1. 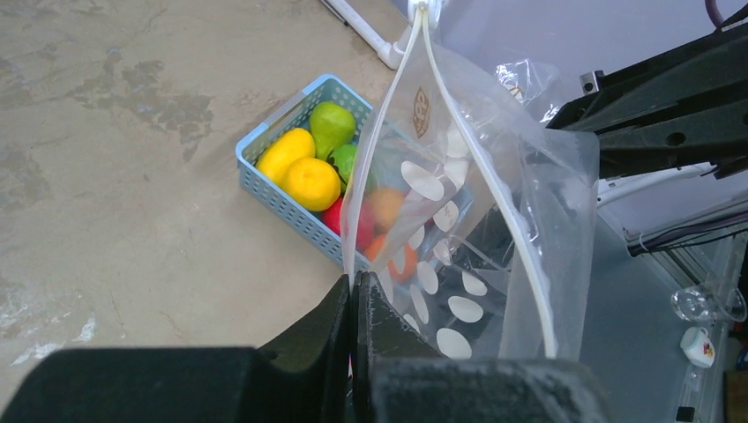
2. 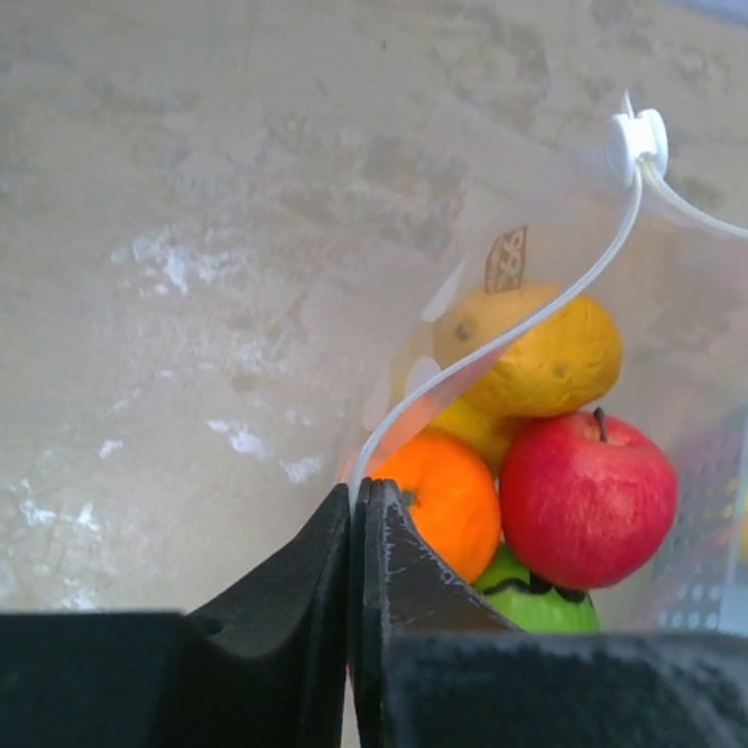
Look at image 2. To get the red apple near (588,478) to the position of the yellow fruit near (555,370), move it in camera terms 1.3 cm left, 4.3 cm up and 0.1 cm forward.
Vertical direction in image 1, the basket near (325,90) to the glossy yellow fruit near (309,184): down.
